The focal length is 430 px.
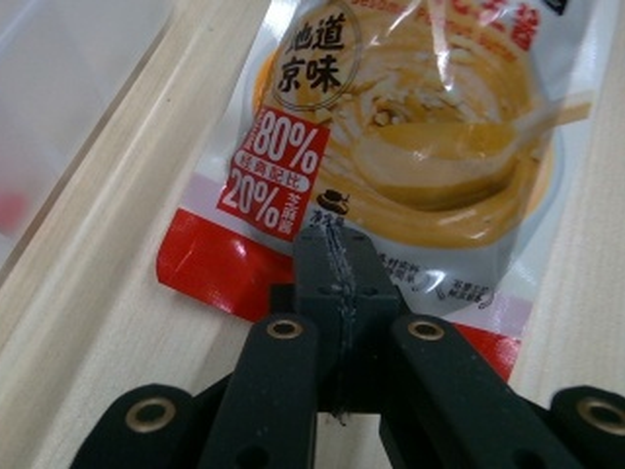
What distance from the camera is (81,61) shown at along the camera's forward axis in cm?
10.5

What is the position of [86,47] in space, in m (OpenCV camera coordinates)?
(-0.058, -0.048, 0.105)

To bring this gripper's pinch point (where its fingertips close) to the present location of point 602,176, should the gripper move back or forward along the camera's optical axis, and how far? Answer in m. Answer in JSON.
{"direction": "forward", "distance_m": 0.027}

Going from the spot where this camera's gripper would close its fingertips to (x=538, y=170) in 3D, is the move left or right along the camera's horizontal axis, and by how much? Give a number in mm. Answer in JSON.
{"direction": "right", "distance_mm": 52}

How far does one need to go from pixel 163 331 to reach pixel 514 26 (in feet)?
0.381

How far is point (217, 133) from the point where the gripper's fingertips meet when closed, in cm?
4.6

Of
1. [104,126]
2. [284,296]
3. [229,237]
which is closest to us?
[284,296]

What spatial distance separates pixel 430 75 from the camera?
0.338 feet

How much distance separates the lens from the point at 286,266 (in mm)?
100

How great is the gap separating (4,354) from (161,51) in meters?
0.106

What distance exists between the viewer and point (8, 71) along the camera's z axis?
0.082 m

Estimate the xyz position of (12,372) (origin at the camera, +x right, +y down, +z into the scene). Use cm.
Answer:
(-7.7, 3.6, 10.5)

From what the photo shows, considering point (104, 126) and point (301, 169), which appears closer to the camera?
point (301, 169)

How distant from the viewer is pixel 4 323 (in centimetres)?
10.9

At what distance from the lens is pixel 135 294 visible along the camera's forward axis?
0.376 feet

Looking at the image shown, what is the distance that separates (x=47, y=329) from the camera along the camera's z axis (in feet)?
0.358

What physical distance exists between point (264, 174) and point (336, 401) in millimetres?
59

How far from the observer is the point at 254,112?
11.3cm

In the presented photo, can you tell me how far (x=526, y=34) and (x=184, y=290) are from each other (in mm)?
105

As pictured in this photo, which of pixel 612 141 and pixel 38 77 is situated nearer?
pixel 38 77

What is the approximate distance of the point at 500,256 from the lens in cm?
10.8

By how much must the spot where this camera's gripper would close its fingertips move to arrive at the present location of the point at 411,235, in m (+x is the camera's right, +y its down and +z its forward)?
(0.019, -0.007, -0.016)

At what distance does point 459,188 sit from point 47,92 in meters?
0.102

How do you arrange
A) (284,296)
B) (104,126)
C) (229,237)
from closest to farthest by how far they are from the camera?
(284,296) → (229,237) → (104,126)

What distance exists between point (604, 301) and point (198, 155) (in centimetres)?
12.7

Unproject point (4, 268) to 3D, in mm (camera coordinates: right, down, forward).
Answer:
(-85, 9, 112)
